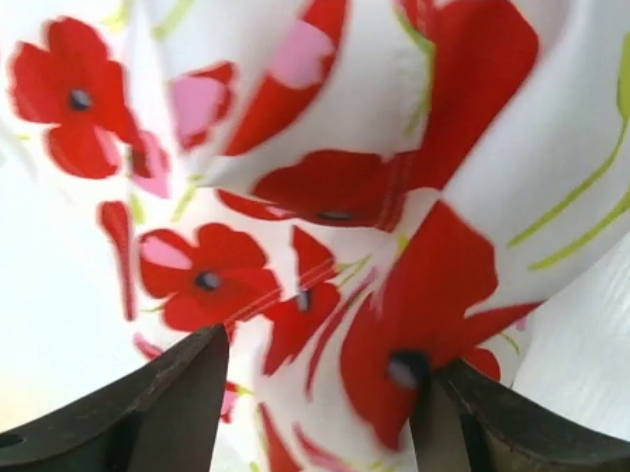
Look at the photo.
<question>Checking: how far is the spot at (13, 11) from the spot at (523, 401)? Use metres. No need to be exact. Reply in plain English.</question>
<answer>roughly 0.26 m</answer>
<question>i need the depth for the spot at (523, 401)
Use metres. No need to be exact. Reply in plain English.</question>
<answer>Depth: 0.09 m.</answer>
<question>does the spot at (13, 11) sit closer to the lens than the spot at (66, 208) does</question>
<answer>yes</answer>
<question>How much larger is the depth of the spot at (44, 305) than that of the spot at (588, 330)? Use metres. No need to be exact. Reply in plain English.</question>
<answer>About 0.11 m.</answer>
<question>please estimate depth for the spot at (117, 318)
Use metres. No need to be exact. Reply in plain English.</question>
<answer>The depth is 0.29 m.</answer>
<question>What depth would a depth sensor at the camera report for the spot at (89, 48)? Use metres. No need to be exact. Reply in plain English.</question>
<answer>Estimated at 0.23 m.</answer>
